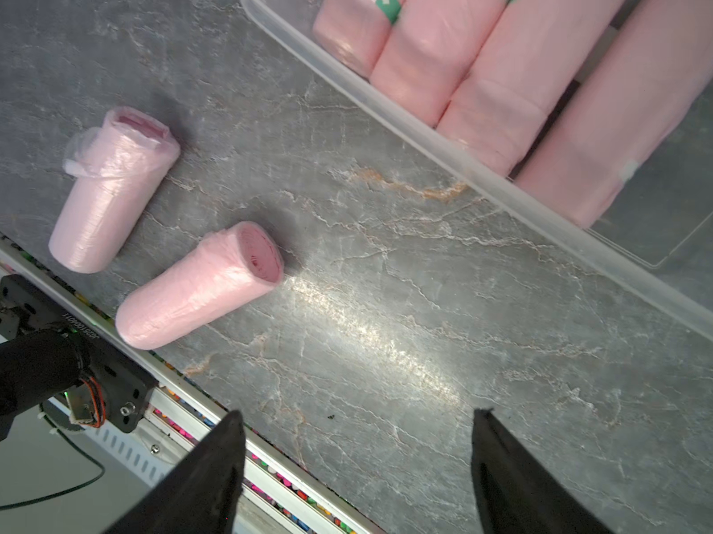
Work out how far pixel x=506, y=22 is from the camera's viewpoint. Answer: 14.3 cm.
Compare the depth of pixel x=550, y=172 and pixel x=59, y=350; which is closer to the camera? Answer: Pixel x=550, y=172.
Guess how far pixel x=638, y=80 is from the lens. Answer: 13.7 cm.
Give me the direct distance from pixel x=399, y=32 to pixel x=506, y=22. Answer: 5.2 cm.
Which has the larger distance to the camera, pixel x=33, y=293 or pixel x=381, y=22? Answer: Pixel x=33, y=293.
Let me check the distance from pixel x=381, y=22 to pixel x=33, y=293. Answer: 40.0 cm.
